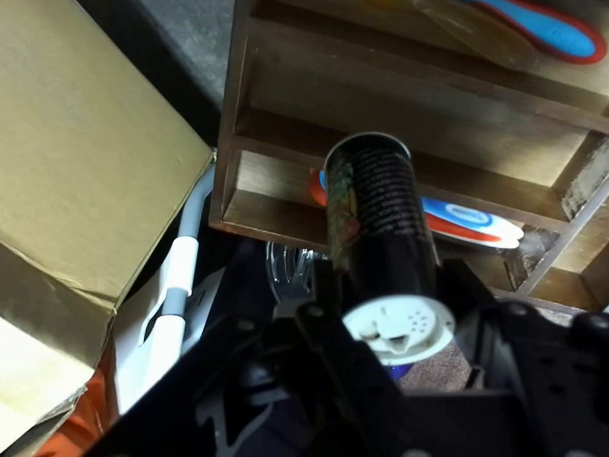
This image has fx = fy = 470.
Question: When you look at this picture and think about how far things are from the camera, which would you say is nearer, the spot at pixel (x=162, y=204) or the black container near (x=371, y=209)?
Answer: The black container near (x=371, y=209).

Question: Looking from the camera, how much further away is the spot at pixel (x=48, y=128) than the spot at pixel (x=389, y=150) in centimetres?
Answer: About 23.1 cm.

Question: which one is more distant the spot at pixel (x=157, y=165) or the spot at pixel (x=476, y=258)
Answer: The spot at pixel (x=157, y=165).

Question: Guess how far the spot at pixel (x=30, y=383) is from the lens. (Unit: centimetres)
Answer: About 31.1 cm.

